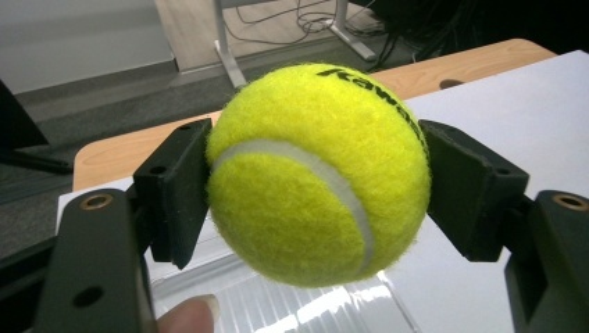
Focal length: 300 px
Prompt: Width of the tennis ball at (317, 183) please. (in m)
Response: 0.068

